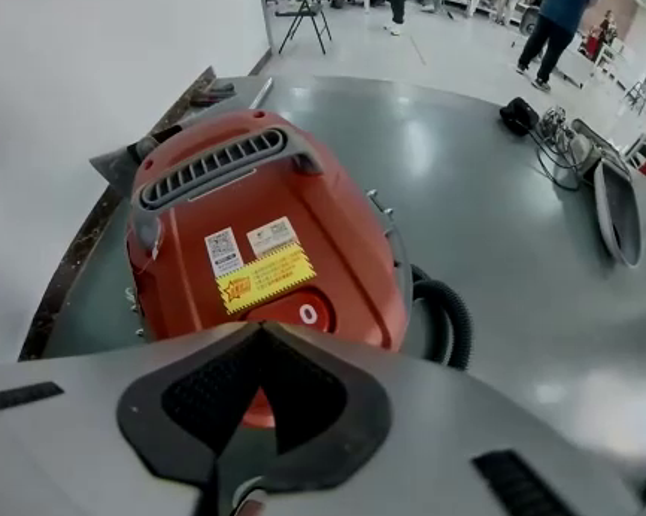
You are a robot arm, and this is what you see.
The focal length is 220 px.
Input: Is the spot at (451, 84) in front of the round red power switch, as seen from the camera? Yes or no?
Output: no
